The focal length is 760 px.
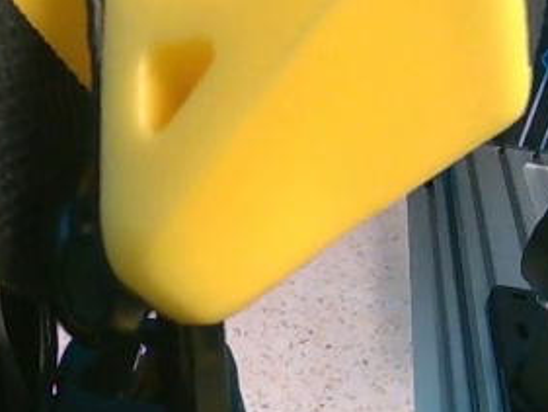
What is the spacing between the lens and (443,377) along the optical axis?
491 mm

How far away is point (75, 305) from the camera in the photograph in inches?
2.58

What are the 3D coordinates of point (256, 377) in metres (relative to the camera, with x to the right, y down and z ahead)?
(-0.011, 0.102, 0.456)

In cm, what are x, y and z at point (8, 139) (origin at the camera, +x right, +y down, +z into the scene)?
(-2.1, -0.5, 5.9)

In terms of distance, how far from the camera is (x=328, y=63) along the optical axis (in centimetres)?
4.8

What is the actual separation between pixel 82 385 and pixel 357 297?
1.527 feet

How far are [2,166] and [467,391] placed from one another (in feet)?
1.51

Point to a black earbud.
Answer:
[102, 280]

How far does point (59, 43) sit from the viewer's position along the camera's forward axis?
0.213 feet

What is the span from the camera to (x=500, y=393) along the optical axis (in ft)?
1.55

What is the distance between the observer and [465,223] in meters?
0.62

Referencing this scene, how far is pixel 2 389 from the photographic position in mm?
66

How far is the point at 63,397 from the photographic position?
0.07m

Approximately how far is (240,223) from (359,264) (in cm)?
51.3

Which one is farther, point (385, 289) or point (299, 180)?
point (385, 289)

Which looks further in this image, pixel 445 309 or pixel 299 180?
pixel 445 309

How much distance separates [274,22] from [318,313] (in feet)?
1.55
